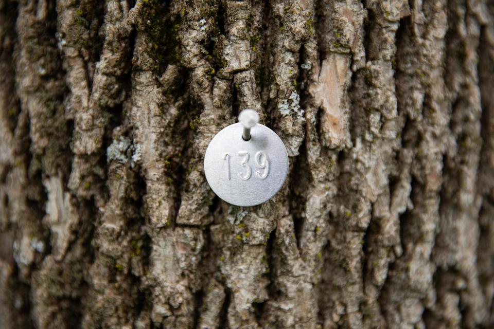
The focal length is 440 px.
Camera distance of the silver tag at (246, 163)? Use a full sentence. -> The silver tag at (246, 163) is at a depth of 17.0 cm.
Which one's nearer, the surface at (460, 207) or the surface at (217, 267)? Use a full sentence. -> In the comparison between the surface at (460, 207) and the surface at (217, 267), the closer to the camera is the surface at (217, 267).
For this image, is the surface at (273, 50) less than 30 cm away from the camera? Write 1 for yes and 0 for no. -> 1
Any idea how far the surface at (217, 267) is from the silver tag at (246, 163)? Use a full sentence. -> The estimated distance from the silver tag at (246, 163) to the surface at (217, 267) is 4.6 cm.
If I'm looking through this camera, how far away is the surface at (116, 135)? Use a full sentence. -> From the lens, the surface at (116, 135) is about 18.2 cm away.
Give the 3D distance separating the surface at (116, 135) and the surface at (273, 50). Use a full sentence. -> The real-world distance between the surface at (116, 135) and the surface at (273, 50) is approximately 7.3 cm.
